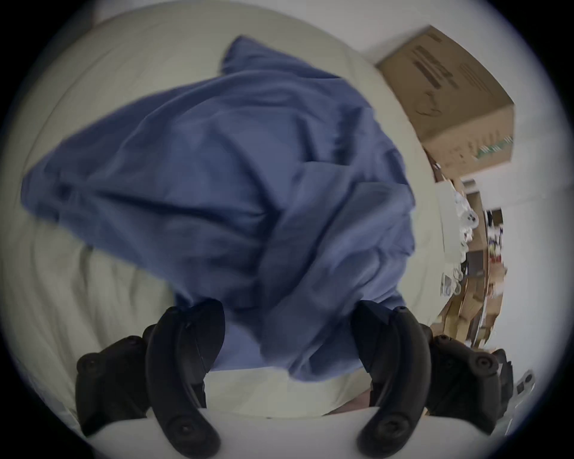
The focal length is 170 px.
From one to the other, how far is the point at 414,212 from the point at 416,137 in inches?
16.13

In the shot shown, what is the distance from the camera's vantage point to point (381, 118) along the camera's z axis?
0.283m

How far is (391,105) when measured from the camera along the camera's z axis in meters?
0.369

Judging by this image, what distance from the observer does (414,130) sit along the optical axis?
450 mm

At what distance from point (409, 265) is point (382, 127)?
276 mm

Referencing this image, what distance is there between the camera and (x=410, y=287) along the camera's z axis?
24.6 cm

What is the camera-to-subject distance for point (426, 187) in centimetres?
36.2

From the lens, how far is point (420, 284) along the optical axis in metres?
0.272

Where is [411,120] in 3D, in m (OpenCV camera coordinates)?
(0.513, -0.454, 0.478)

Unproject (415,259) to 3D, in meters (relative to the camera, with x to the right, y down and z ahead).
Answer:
(0.247, 0.056, 0.264)

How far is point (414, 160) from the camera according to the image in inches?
13.59

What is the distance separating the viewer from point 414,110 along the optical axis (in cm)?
45.7

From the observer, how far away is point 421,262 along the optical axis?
0.916 ft

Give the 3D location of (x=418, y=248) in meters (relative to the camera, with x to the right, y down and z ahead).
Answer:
(0.265, 0.037, 0.276)
